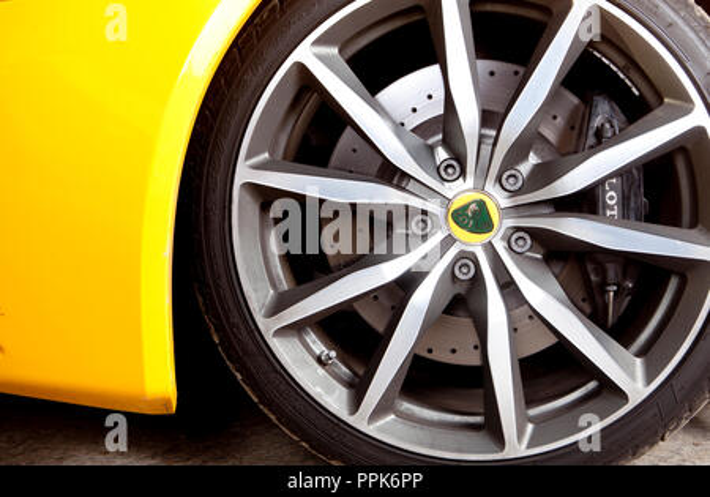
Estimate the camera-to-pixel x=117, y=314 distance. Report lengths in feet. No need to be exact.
4 feet
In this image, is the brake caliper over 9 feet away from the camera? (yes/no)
no
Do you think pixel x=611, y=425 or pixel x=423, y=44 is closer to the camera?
pixel x=611, y=425
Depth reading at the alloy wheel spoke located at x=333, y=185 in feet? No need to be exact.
4 feet
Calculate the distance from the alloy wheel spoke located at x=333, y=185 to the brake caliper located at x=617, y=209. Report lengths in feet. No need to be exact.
1 foot
